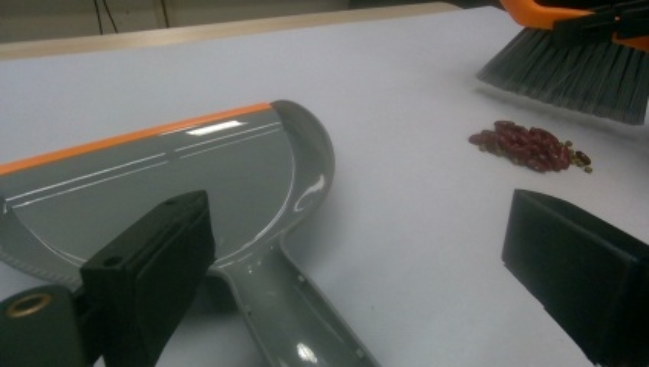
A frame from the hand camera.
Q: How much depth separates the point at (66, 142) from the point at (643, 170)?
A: About 5.6 cm
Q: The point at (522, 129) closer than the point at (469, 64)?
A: Yes
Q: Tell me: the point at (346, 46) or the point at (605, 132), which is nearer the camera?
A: The point at (605, 132)
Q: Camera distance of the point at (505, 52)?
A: About 31.4 cm
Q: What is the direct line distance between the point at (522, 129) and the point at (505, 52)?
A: About 8.3 cm
